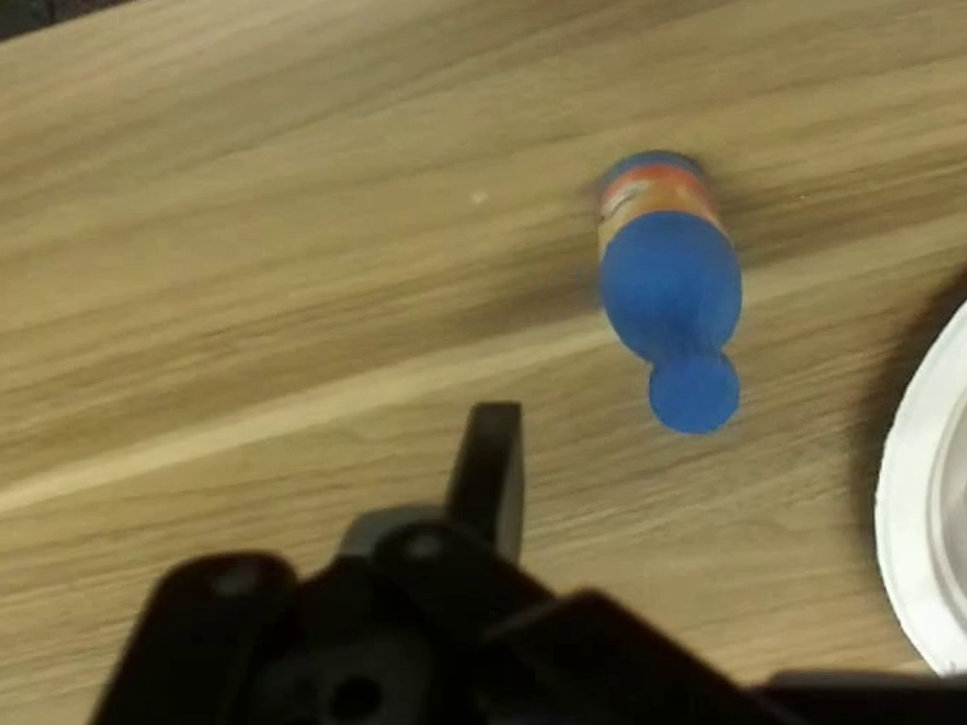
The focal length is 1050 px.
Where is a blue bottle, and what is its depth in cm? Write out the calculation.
Position in the image: (670, 278)
Opposite edges: (601, 292), (740, 292)
Span in pixels = 740 - 601 = 139 px
Actual span ≈ 3.1 cm
Depth = focal length * actual span / span in pixels = 1050 * 3.1 / 139 = 23.4 cm
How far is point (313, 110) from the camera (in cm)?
28.4
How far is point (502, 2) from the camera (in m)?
0.274
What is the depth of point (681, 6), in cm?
27.5
